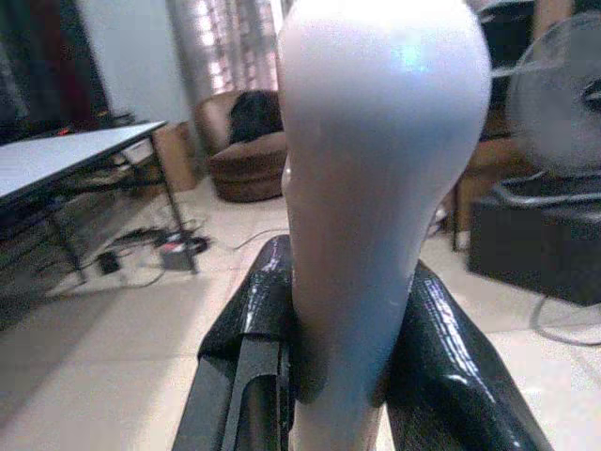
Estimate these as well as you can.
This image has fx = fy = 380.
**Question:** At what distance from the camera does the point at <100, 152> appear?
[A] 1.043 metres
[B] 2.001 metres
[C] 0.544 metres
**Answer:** [A] 1.043 metres

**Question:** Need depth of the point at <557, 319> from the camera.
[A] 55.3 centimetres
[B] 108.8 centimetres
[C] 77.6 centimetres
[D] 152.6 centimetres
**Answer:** [B] 108.8 centimetres

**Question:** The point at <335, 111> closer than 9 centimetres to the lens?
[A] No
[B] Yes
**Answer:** [B] Yes

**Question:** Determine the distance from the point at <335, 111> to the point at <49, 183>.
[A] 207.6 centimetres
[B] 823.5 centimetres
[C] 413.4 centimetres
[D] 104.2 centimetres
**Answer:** [D] 104.2 centimetres

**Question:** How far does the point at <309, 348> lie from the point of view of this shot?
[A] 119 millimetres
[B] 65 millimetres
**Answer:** [B] 65 millimetres

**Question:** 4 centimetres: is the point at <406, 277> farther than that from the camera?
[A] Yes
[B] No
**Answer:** [A] Yes

